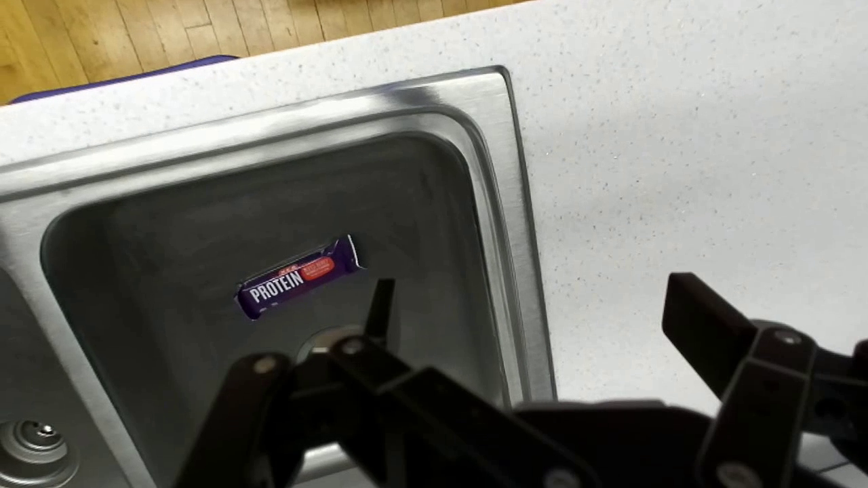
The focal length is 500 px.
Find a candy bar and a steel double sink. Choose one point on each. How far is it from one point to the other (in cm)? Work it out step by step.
Candy bar: pixel (298, 278), depth: about 56.4 cm
Steel double sink: pixel (519, 270), depth: about 47.7 cm
Difference across the image: about 23.6 cm
Depth difference = 56.4 - 47.7 = 8.7 cm
Straight-line distance = sqrt(difference across the image^2 + depth difference^2) = sqrt(23.6^2 + 8.7^2) = 25.2 cm
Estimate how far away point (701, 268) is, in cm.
51.9
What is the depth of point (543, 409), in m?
0.096
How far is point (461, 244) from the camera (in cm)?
52.7
